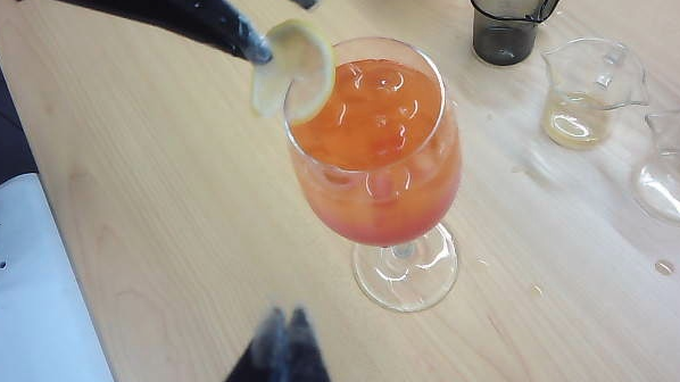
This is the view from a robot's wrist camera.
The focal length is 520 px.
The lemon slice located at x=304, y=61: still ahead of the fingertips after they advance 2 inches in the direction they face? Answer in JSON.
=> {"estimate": true}
